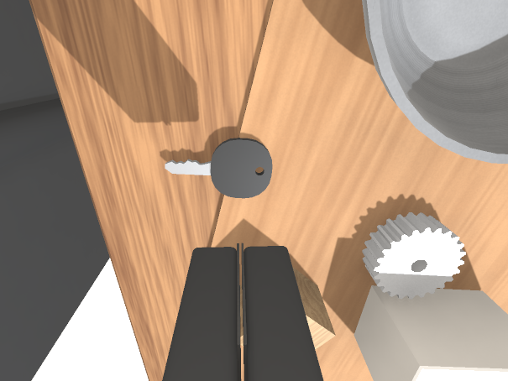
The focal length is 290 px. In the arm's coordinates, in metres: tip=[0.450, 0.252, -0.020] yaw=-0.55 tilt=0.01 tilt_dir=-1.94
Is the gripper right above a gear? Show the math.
Gear: at (409, 247)
Going straight down, the gripper lands at: (239, 196)
Error right in the picture ≈ 0.078 m
Error up in the picture ≈ -0.022 m
Picture right, in the arm's axes = (cos(yaw), sin(yaw)) = (cos(-0.55), sin(-0.55)) = (0.853, -0.523)
Picture up, in the arm's axes = (-sin(yaw), cos(yaw)) = (0.523, 0.853)
Move = error right × picture right + error up × picture up = 0.078 × (0.853, -0.523) + (-0.022) × (0.523, 0.853) = (0.055, -0.060) m
Goal = tip + move = (0.450, 0.252) + (0.055, -0.060) = (0.505, 0.192) m
Distance to move = √(0.055² + (-0.060)²) = 0.081 m
Lined up (within 0.02 m)? 0.081 ≥ 0.02, so no
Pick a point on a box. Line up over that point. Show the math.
Box: at (437, 347)
Going straight down, the gripper lands at: (239, 196)
Error right in the picture ≈ 0.087 m
Error up in the picture ≈ -0.059 m
Picture right, in the arm's axes = (cos(yaw), sin(yaw)) = (cos(-0.55), sin(-0.55)) = (0.853, -0.523)
Picture up, in the arm's axes = (-sin(yaw), cos(yaw)) = (0.523, 0.853)
Move = error right × picture right + error up × picture up = 0.087 × (0.853, -0.523) + (-0.059) × (0.523, 0.853) = (0.043, -0.096) m
Goal = tip + move = (0.450, 0.252) + (0.043, -0.096) = (0.493, 0.156) m
Distance to move = √(0.043² + (-0.096)²) = 0.105 m
Lined up before moving (within 0.02 m)? 0.105 ≥ 0.02, so no
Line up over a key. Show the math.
Key: at (233, 168)
Going straight down, the gripper lands at: (239, 196)
Error right in the picture ≈ -0.003 m
Error up in the picture ≈ 0.014 m
Picture right, in the arm's axes = (cos(yaw), sin(yaw)) = (cos(-0.55), sin(-0.55)) = (0.853, -0.523)
Picture up, in the arm's axes = (-sin(yaw), cos(yaw)) = (0.523, 0.853)
Move = error right × picture right + error up × picture up = -0.003 × (0.853, -0.523) + 0.014 × (0.523, 0.853) = (0.005, 0.014) m
Goal = tip + move = (0.450, 0.252) + (0.005, 0.014) = (0.455, 0.266) m
Distance to move = √(0.005² + 0.014²) = 0.015 m
Lined up before moving (within 0.02 m)? 0.015 < 0.02, so yes
